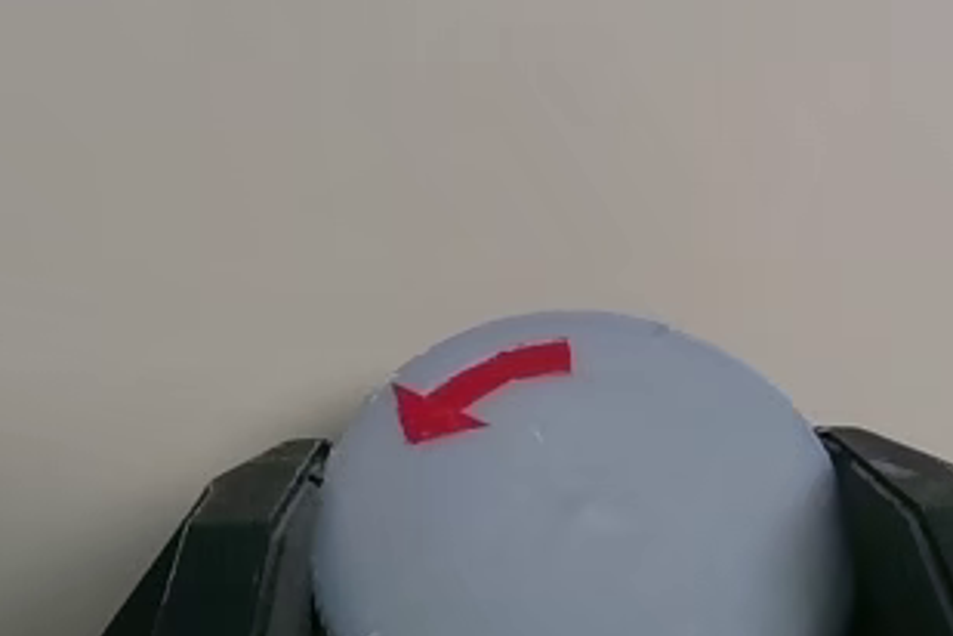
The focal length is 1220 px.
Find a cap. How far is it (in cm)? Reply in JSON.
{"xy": [581, 563], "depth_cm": 10.6}
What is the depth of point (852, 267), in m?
0.168
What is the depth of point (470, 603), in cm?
10.5
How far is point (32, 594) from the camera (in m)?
0.147
